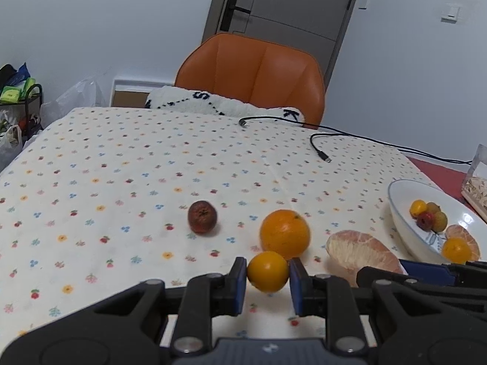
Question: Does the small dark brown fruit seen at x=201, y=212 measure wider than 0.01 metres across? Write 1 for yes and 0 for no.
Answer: 1

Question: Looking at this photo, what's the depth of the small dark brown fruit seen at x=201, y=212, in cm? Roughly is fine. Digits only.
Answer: 22

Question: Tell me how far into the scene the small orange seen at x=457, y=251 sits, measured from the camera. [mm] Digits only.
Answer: 245

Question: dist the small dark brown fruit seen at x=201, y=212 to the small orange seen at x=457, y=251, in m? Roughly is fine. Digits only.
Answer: 0.26

